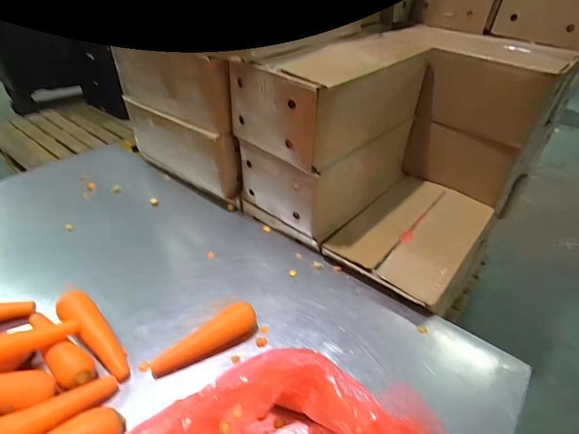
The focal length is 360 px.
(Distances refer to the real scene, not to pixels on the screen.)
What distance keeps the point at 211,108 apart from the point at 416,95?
0.481 metres

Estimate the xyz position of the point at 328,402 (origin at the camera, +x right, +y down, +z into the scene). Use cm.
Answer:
(5.0, 23.9, 45.8)

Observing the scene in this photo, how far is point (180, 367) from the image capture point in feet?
1.921

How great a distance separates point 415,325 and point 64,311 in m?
0.629

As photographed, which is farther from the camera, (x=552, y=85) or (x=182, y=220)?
(x=182, y=220)

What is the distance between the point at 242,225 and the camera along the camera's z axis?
0.890 m

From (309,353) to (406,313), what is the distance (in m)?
0.277

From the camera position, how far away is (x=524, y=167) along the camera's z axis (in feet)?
3.083

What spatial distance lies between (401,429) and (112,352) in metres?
0.447

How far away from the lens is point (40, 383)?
0.520 m

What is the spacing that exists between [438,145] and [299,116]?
474 millimetres

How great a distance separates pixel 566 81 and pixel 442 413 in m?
0.799

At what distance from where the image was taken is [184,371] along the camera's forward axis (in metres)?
0.588

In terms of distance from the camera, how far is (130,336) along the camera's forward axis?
24.53 inches

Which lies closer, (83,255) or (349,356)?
(349,356)

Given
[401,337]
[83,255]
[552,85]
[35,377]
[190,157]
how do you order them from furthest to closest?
1. [190,157]
2. [83,255]
3. [552,85]
4. [401,337]
5. [35,377]

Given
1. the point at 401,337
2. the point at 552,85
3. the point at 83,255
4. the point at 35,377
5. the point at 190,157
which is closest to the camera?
the point at 35,377

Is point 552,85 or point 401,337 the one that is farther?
point 552,85

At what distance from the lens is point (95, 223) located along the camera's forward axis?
907mm

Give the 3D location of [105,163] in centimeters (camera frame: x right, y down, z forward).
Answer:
(-54.2, -15.6, 105.2)

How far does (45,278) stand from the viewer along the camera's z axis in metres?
0.754

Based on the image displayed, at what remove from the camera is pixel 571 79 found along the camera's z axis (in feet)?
2.717

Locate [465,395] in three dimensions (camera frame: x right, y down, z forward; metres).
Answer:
(0.281, 0.285, 0.563)
